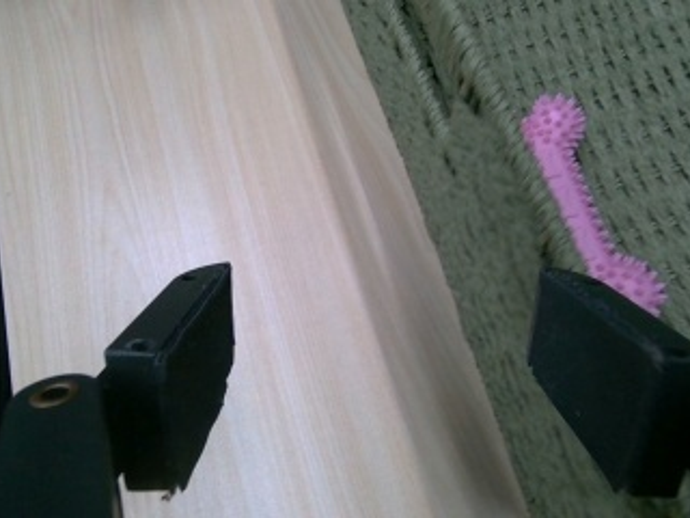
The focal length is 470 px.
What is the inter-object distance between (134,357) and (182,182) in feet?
0.723

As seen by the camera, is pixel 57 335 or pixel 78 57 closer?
pixel 57 335

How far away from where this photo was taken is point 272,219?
0.847 ft

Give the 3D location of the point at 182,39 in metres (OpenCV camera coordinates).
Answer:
(-0.106, -0.142, 0.301)

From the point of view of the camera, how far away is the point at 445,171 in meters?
0.192

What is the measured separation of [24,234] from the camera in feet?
0.878

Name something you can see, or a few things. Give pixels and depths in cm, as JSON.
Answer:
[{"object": "toy", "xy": [583, 223], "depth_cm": 20.9}]

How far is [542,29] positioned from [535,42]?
1.1cm

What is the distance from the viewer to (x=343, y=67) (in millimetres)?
283

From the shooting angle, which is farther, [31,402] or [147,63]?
[147,63]

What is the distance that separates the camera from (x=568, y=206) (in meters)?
0.211

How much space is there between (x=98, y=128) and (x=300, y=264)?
0.158 meters

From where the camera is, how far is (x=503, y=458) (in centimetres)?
21.4

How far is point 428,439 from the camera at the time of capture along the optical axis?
0.219 m

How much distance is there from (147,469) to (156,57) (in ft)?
0.964

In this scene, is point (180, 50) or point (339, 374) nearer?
point (339, 374)

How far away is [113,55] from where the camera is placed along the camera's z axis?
0.992ft

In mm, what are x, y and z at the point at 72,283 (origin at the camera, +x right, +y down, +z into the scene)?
(-151, 14, 256)
